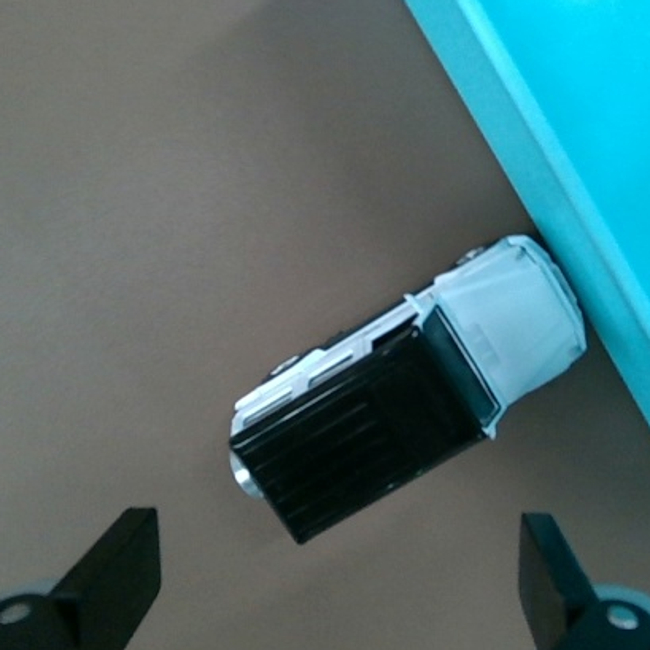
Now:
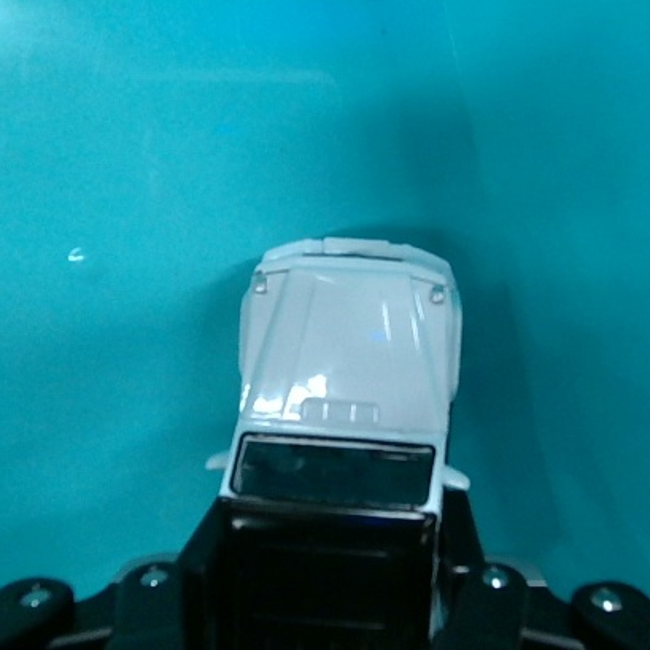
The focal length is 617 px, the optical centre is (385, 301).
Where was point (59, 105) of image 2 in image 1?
out of view
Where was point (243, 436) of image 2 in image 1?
moved
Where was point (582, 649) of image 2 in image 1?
on the gripper
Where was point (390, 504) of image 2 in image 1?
moved
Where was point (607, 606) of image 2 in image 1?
on the gripper
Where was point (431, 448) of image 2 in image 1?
moved
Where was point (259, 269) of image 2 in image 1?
moved
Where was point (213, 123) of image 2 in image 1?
out of view
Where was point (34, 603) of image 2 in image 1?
on the gripper
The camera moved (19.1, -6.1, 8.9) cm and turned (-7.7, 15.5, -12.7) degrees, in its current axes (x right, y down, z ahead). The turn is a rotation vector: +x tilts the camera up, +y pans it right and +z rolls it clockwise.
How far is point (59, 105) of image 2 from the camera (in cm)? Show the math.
In image 1: out of view, so can't triangulate
Depth by eye ≈ 15.0 cm
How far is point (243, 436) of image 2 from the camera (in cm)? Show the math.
In image 1: it moved, so can't triangulate
Depth by eye ≈ 12.3 cm
